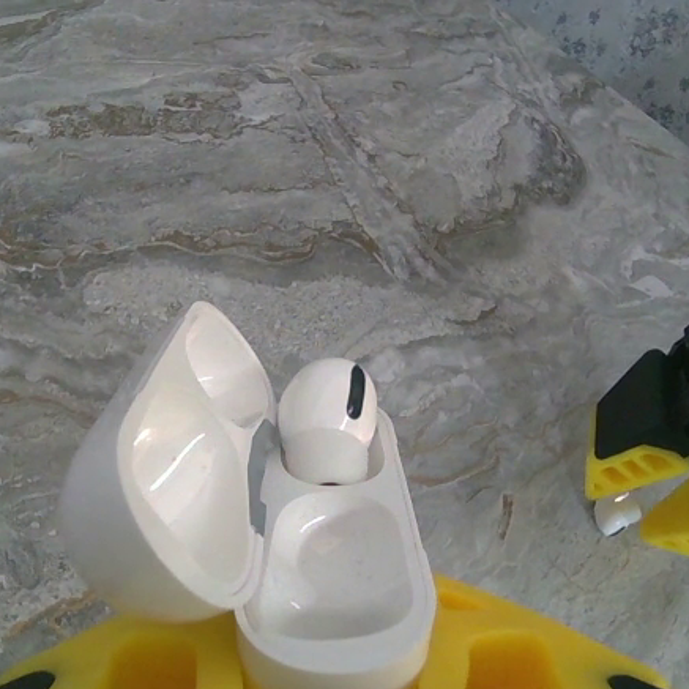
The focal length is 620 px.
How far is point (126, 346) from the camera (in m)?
0.275
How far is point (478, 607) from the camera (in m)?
0.072
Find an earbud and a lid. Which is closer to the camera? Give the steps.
Earbud: pixel (328, 409), depth ≈ 7.9 cm
Lid: pixel (160, 536), depth ≈ 5.7 cm
Comparison: 5.7 < 7.9
Closer to the camera: lid
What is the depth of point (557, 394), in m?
0.344
